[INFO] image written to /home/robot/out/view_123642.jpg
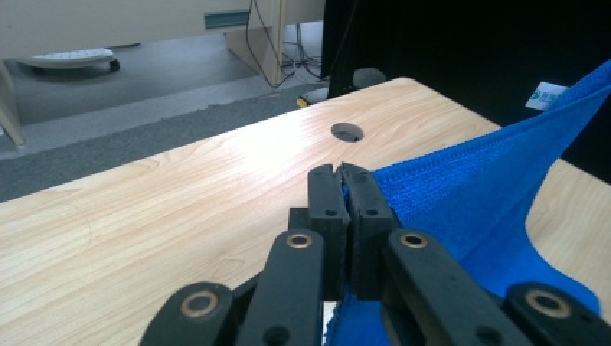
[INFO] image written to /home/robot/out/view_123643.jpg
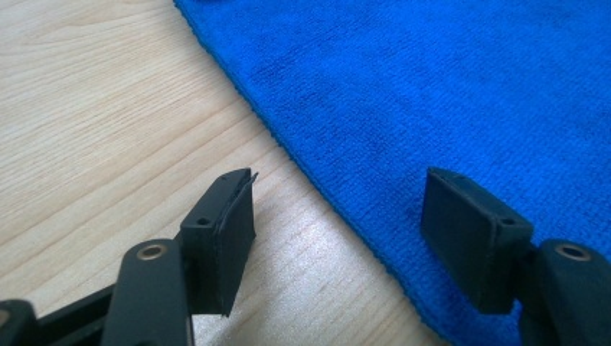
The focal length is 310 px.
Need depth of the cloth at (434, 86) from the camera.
approximately 12.7 cm

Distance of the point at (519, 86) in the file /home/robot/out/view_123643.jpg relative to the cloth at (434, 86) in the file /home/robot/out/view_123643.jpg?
approximately 3.7 cm

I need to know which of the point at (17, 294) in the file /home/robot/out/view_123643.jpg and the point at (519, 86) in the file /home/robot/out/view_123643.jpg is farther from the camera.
the point at (519, 86) in the file /home/robot/out/view_123643.jpg

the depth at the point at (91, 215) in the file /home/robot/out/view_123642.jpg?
approximately 30.8 cm

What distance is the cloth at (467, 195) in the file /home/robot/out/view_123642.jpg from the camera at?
approximately 16.8 cm

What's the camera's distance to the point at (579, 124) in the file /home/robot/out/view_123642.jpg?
approximately 21.7 cm

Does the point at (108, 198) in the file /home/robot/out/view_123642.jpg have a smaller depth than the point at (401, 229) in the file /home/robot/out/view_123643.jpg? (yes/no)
no

